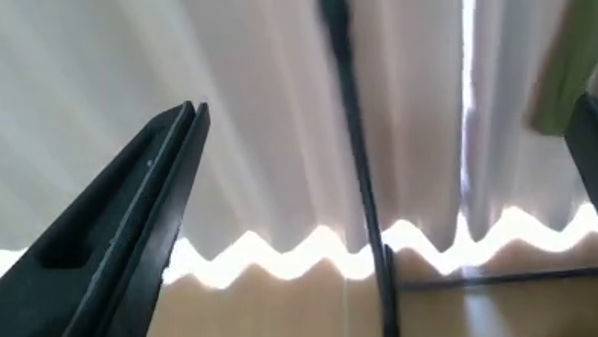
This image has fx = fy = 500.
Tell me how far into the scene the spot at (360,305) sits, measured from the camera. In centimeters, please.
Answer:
The z-distance from the camera to the spot at (360,305) is 114.2 centimeters.
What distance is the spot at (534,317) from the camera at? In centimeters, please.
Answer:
The spot at (534,317) lies at roughly 102.5 centimeters from the camera.
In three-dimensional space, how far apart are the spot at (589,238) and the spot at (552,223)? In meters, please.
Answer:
A straight line from the spot at (589,238) to the spot at (552,223) would be 0.092 meters long.
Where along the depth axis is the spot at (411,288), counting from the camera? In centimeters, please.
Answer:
The camera is separated from the spot at (411,288) by 112.7 centimeters.
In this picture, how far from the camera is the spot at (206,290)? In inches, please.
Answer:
The spot at (206,290) has a depth from the camera of 49.9 inches.
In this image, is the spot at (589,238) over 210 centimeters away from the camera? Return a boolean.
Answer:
false
